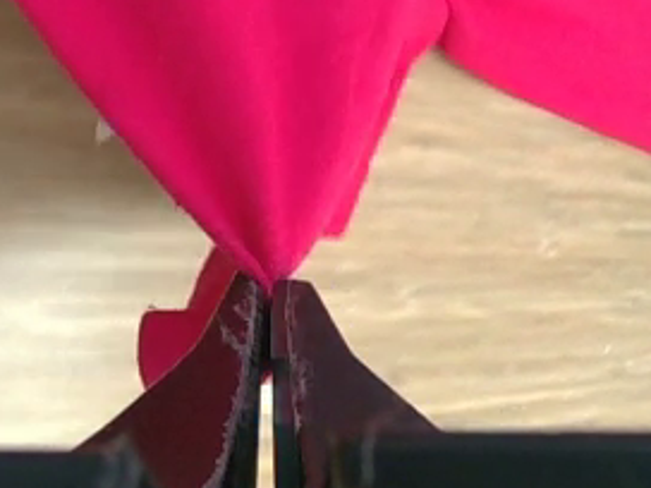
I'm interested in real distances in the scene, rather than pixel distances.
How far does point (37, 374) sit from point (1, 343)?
0.043 ft

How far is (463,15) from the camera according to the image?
11.51 inches

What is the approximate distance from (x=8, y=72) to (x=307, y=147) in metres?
0.073

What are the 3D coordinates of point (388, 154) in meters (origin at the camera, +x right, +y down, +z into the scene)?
(0.020, -0.029, 0.299)

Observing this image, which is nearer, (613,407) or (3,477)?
(3,477)

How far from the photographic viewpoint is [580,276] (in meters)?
0.381

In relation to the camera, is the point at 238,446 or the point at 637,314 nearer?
the point at 238,446

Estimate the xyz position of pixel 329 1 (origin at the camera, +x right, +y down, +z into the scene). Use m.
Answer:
(0.001, -0.060, 0.229)

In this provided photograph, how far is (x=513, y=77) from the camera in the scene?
32.7cm

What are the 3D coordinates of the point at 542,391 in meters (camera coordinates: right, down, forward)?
(0.085, 0.057, 0.375)

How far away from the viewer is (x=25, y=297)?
22.7cm

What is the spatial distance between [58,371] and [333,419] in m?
0.162

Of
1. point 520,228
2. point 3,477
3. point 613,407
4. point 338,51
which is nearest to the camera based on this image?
point 3,477

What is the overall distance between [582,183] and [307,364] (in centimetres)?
29.0

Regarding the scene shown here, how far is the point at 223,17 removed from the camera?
203 mm

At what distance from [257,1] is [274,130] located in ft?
0.109

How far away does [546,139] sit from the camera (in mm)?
353

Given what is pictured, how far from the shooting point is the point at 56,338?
0.768 feet

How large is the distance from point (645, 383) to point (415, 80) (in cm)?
20.4

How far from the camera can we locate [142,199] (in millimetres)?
244

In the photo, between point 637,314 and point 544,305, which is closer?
point 544,305

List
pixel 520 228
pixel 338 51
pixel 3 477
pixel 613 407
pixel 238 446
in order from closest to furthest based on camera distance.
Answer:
1. pixel 3 477
2. pixel 238 446
3. pixel 338 51
4. pixel 520 228
5. pixel 613 407

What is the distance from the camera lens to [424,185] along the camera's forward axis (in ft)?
1.025
